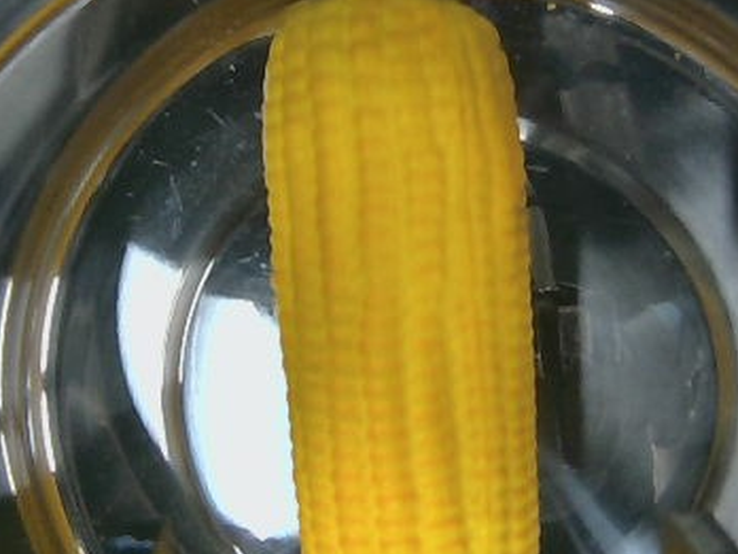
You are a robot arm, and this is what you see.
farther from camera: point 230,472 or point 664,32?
point 230,472
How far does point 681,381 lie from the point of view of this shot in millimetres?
about 237 mm
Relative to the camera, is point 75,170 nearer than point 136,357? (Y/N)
Y
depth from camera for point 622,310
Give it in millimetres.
about 236 mm
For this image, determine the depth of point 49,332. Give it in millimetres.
about 221 mm
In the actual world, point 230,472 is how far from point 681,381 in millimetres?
about 112 mm
